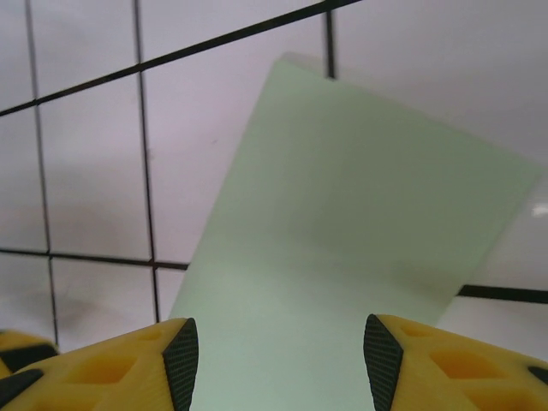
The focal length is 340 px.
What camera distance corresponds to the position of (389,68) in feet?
0.368

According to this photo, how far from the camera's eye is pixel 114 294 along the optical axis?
0.192 metres

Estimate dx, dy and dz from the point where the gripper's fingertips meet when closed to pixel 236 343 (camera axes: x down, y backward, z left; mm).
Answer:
(26, -59, 19)

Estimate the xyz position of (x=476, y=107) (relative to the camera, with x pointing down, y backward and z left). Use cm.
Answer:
(-3.1, -10.1, -6.1)

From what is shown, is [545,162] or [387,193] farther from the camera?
[387,193]

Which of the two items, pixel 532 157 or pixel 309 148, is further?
pixel 309 148

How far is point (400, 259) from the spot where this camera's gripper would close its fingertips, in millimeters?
50

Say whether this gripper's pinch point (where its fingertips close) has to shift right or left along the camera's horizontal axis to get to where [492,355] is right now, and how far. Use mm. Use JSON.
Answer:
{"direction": "right", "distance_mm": 41}

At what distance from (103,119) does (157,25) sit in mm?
60

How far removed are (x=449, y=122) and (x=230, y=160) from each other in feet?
0.277

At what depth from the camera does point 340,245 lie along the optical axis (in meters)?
0.125

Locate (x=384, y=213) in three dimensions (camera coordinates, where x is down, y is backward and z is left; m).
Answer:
(0.002, -0.116, -0.038)

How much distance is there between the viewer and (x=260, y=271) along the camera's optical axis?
0.143m

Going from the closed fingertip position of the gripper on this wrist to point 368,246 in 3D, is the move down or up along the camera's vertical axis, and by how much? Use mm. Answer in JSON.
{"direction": "up", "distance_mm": 21}

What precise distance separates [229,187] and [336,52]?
0.223 feet

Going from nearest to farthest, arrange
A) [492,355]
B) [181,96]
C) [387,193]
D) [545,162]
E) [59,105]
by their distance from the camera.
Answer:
[492,355] < [545,162] < [387,193] < [181,96] < [59,105]

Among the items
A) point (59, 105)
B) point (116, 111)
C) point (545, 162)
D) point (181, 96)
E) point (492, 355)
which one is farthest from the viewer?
point (59, 105)

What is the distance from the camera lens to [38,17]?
0.210 meters

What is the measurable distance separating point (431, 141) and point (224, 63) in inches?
3.54

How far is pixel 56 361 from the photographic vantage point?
68mm

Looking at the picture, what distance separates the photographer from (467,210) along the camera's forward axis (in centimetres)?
10.4

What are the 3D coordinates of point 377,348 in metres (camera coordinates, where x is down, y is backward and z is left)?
(0.034, -0.083, -0.026)

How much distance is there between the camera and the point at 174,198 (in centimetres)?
16.4

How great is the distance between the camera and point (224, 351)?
0.510 feet

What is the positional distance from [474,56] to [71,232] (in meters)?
0.224

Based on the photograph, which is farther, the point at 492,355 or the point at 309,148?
the point at 309,148

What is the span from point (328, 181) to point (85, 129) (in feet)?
0.496
